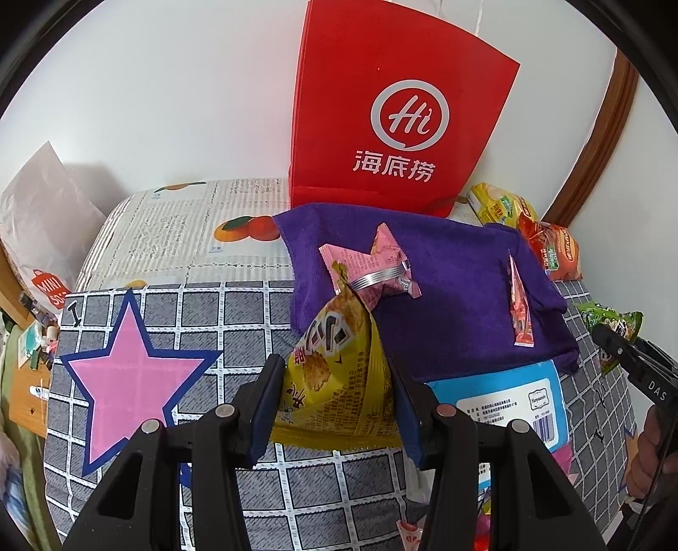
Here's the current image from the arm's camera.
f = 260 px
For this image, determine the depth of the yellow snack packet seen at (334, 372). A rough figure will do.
10 cm
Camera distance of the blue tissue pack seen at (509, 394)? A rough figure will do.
16 cm
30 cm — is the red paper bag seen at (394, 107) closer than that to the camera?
yes
